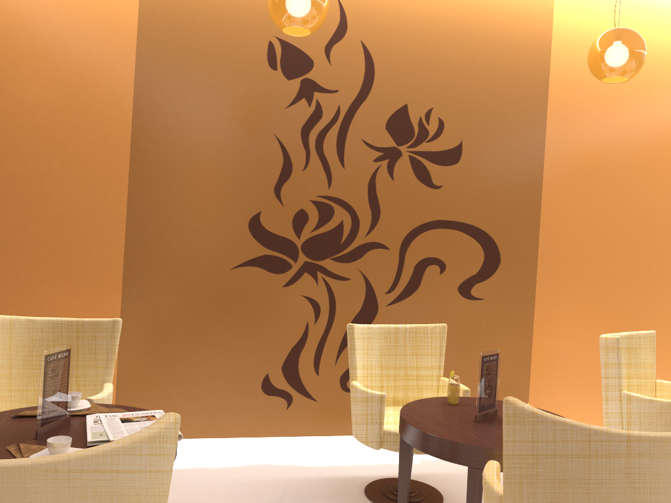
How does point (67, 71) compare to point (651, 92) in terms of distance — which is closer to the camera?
point (67, 71)

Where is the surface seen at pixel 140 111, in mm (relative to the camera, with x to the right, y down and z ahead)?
(-1299, -932, 3871)

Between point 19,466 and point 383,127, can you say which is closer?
point 19,466

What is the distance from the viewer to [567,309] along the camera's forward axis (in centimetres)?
468

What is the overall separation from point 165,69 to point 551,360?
3.64 m

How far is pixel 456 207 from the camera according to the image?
4.43 m

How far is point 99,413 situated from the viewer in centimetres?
247

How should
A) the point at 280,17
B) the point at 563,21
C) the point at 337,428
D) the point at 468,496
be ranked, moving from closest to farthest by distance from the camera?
the point at 468,496
the point at 280,17
the point at 337,428
the point at 563,21

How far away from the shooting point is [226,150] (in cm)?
401

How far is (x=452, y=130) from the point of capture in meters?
4.41

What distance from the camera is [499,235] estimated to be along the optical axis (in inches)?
178

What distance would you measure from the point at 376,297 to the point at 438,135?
131 cm

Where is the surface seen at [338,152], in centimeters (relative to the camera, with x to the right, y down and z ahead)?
(2, -71, 420)

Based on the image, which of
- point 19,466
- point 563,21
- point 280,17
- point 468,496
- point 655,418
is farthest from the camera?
point 563,21

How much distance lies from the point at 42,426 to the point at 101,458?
113 cm

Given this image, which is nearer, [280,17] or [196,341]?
[280,17]

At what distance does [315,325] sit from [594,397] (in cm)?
243

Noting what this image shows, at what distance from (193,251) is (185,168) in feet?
1.86

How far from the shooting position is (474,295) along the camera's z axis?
4482 mm

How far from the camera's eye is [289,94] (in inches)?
162

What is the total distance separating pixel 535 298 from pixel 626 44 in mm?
2121

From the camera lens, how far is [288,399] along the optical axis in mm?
4151

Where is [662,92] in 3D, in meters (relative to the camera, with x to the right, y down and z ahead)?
(2.74, -1.33, 4.86)
